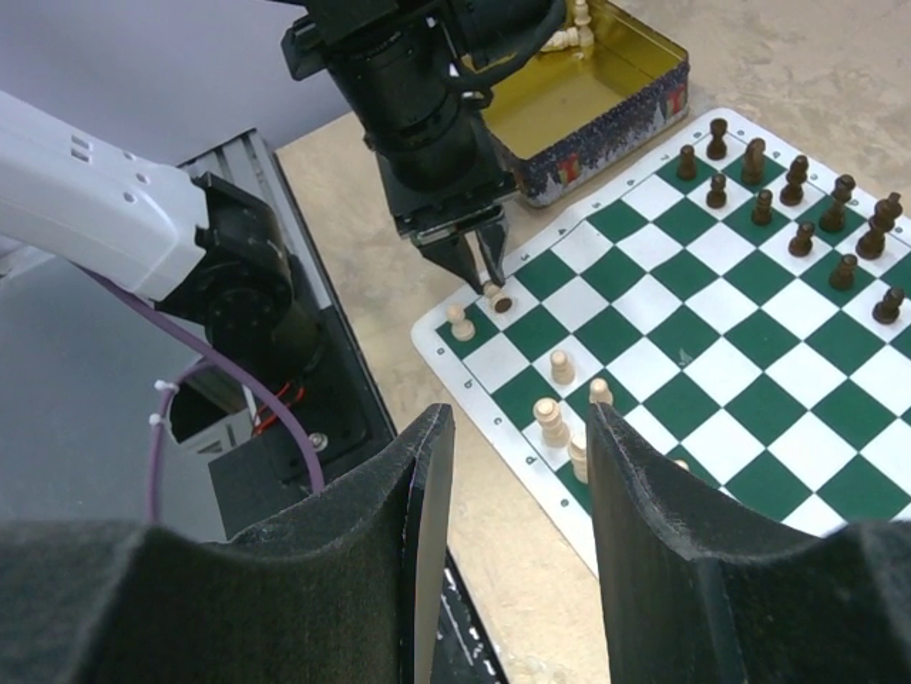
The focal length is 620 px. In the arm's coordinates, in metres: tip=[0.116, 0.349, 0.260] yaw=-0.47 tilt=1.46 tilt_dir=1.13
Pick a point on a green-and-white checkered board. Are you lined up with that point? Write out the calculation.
Green-and-white checkered board: pixel (834, 423)
Going straight down, the gripper lands at: (608, 604)
Error right in the image ≈ 0.147 m
Error up in the image ≈ 0.099 m
Image right, in the arm's axes = (cos(yaw), sin(yaw)) = (cos(-0.47), sin(-0.47)) = (0.892, -0.453)
Image up, in the arm's axes = (-sin(yaw), cos(yaw)) = (0.453, 0.892)
Move = error right × image right + error up × image up = 0.147 × (0.892, -0.453) + 0.099 × (0.453, 0.892) = (0.176, 0.022) m
Goal = tip + move = (0.116, 0.349) + (0.176, 0.022) = (0.292, 0.371) m
Distance to move = √(0.176² + 0.022²) = 0.177 m
Lined up (within 0.02 m)? 0.177 ≥ 0.02, so no
